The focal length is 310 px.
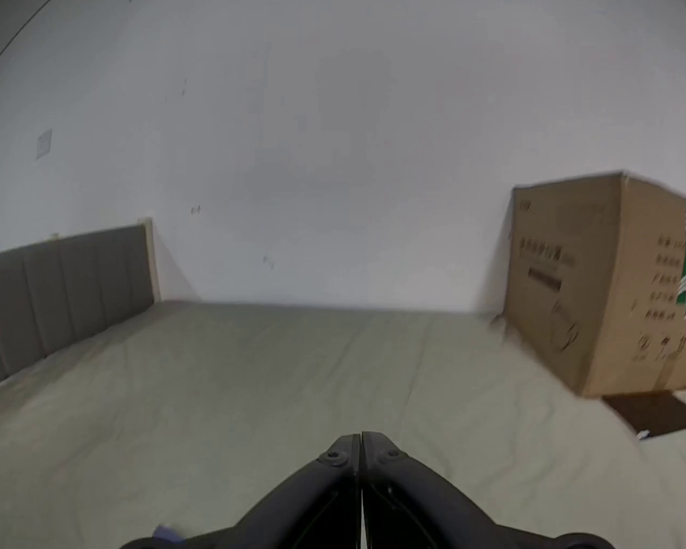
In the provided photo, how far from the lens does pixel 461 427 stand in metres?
0.46

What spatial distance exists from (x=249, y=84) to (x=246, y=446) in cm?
123.7

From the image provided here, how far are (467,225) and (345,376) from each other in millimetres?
726

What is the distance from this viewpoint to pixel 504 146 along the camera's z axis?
37.99 inches

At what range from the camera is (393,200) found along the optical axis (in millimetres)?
1072

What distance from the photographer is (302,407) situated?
1.748 ft

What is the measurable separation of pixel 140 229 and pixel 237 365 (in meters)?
0.90

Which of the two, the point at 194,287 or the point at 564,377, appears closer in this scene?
the point at 564,377

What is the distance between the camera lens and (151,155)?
3.847 feet

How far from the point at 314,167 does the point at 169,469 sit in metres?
1.02

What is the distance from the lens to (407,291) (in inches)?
44.40

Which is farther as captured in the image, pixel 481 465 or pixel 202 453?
pixel 202 453

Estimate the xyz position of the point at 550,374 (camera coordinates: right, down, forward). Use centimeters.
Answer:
(51.0, 23.7, 60.6)

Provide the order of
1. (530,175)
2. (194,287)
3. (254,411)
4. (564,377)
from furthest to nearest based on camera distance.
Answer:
1. (194,287)
2. (530,175)
3. (564,377)
4. (254,411)

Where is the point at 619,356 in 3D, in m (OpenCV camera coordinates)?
(0.595, 0.163, 0.458)

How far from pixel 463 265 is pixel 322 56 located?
3.190ft

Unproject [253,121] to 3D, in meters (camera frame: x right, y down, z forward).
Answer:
(-0.356, -0.602, 1.086)

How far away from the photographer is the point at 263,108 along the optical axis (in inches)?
42.11

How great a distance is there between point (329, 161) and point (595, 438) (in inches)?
44.21

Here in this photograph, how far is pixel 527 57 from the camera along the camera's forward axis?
861 millimetres

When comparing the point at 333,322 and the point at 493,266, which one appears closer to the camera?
the point at 333,322

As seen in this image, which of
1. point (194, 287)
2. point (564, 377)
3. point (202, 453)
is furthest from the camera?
point (194, 287)

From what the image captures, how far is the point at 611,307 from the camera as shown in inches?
17.70
